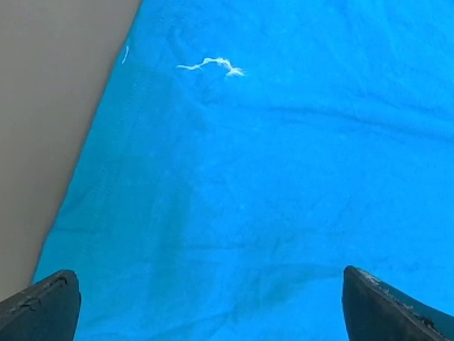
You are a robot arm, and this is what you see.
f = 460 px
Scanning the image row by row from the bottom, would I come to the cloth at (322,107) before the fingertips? nope
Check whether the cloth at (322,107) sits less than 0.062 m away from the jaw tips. nope
